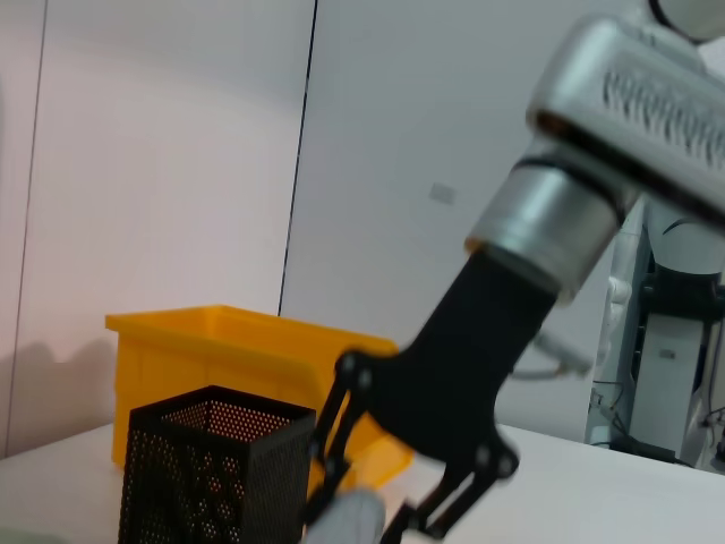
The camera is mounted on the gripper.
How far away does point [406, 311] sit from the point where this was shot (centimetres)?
Depth: 85.4 centimetres.
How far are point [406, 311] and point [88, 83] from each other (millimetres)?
About 446 millimetres, straight-line.
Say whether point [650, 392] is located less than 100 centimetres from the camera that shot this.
no
